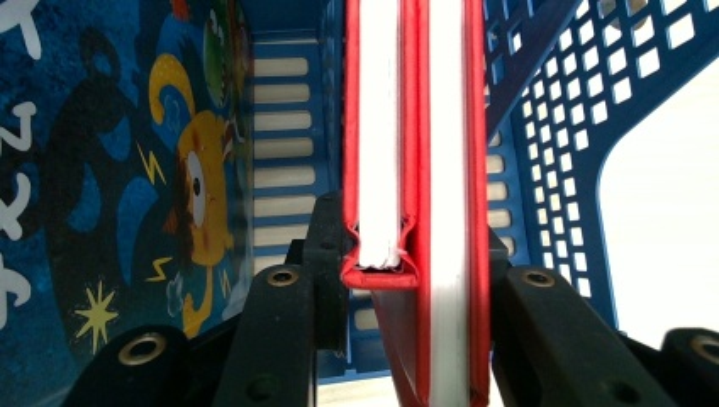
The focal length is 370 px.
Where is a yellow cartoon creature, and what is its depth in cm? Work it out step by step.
Location: (195, 224)
Endpoints: (184, 69), (212, 301)
Size in the image = √((212 - 184)² + (301 - 69)²) = 234 px
True size ≈ 11.4 cm
Distance = focal length · true size / size in the image = 370 · 11.4 / 234 = 18.0 cm
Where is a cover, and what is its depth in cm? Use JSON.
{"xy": [126, 143], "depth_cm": 11.4}
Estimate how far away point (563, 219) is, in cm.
26.2
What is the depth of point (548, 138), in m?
0.279
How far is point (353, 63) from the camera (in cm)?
7.0
